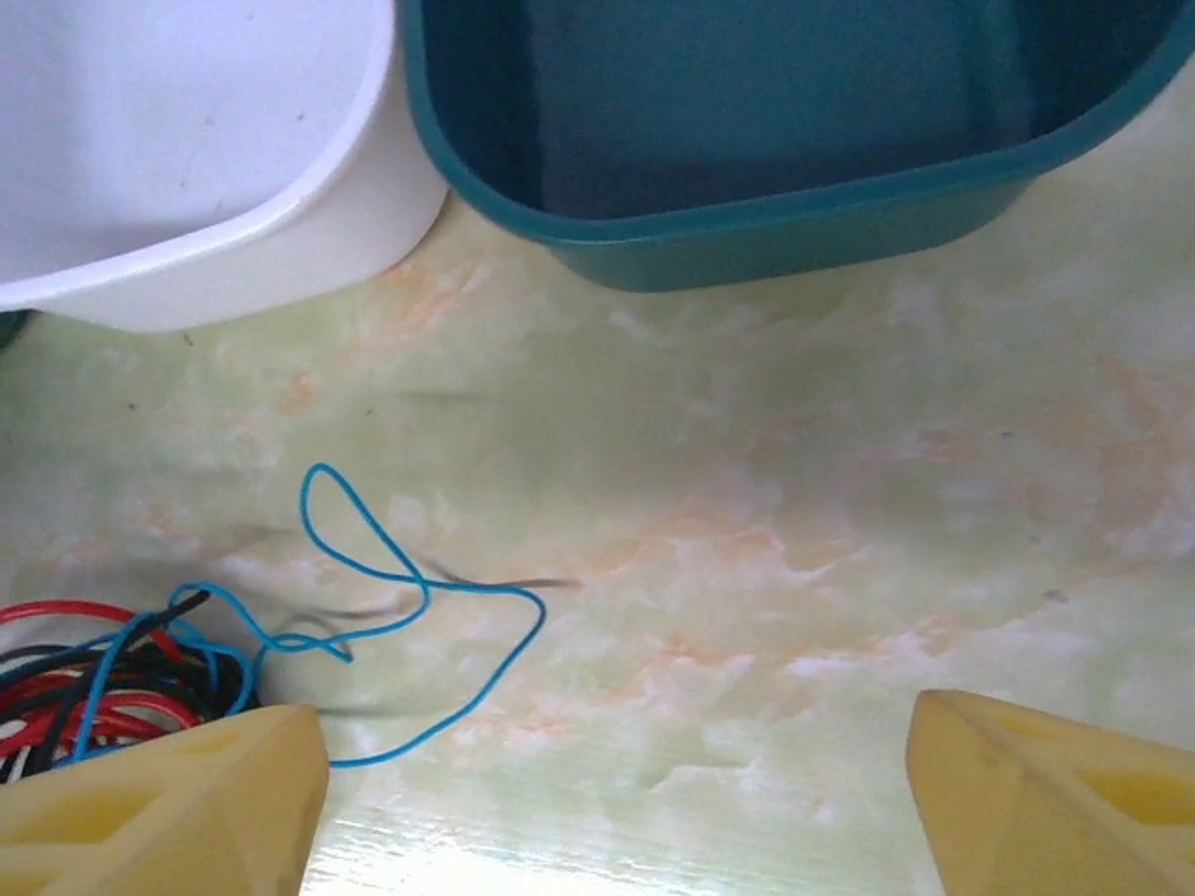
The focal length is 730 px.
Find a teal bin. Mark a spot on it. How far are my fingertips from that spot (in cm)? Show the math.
Where the fingertips would meet: at (616, 733), depth: about 9.3 cm
Teal bin: at (678, 144), depth: about 21.3 cm
Ahead = object depth - fingertip depth = 21.3 - 9.3 = 12.0 cm
Right of the fingertips: about 2.1 cm
Down from the fingertips: about -12.6 cm
Distance = sqrt(ahead^2 + right^2 + down^2) = sqrt(12.0^2 + 2.1^2 + (-12.6)^2) = 17.5 cm
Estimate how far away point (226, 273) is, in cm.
19.0
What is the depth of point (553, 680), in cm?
20.4
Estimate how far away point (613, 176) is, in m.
0.22
